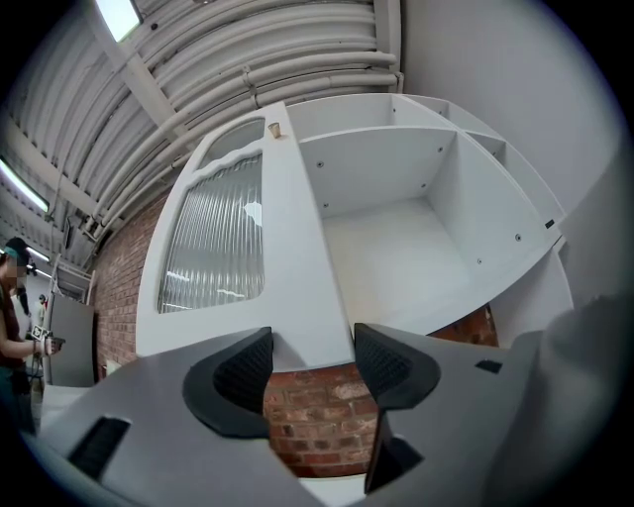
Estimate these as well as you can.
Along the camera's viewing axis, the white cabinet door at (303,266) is 108 millimeters out.
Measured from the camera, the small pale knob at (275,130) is 202 millimeters away.
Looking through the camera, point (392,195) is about 401 millimeters away.
